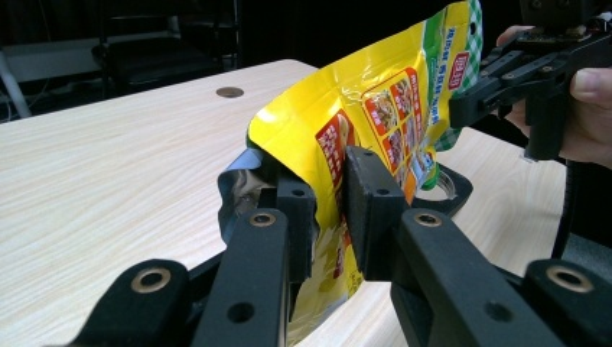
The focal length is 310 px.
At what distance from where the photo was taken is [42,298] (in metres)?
0.232

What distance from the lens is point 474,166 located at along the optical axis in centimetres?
45.2

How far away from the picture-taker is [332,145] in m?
0.105

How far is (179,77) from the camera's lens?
46.91 inches

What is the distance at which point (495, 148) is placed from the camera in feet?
1.658

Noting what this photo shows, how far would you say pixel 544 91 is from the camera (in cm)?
21.8

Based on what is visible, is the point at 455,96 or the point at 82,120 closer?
the point at 455,96

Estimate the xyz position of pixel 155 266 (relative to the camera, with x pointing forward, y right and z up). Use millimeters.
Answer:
(60, -29, -18)

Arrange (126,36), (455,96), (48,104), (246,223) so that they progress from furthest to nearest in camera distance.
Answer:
(48,104) > (126,36) > (455,96) > (246,223)

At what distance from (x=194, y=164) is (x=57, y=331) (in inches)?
8.31

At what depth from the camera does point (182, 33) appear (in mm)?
1631

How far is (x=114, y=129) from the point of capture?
1.395 ft

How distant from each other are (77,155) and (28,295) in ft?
0.629

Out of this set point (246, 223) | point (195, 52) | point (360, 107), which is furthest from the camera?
point (195, 52)

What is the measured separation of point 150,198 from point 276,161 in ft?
0.917

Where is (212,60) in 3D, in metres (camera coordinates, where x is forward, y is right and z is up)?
(1.312, -0.391, 0.478)

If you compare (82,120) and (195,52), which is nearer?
(82,120)

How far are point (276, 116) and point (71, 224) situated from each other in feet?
0.959

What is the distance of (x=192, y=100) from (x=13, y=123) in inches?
9.18

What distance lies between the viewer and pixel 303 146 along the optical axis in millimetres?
97

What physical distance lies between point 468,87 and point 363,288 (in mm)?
179

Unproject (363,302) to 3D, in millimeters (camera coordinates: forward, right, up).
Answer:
(260, 47, -107)

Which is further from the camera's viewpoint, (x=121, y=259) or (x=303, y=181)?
(x=121, y=259)
